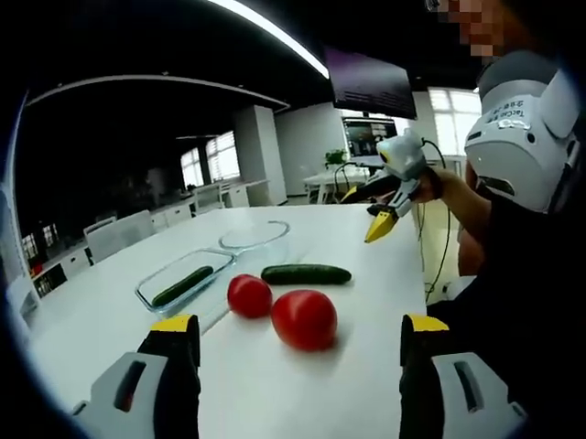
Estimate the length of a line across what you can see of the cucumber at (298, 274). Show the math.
True size ≈ 15.5 cm
Edges: (261, 274), (351, 274)
Size in the image = 351 - 261 = 90 px
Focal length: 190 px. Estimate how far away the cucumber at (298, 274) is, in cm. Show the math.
Depth = focal length × true size / size in the image = 190 × 15.5 / 90 = 32.7 cm
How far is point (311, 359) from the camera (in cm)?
17.5
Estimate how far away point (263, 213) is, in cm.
90.6
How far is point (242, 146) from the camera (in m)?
4.154
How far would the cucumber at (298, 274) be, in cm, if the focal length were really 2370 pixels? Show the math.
Depth = focal length × true size / size in the image = 2370 × 15.5 / 90 = 408.2 cm
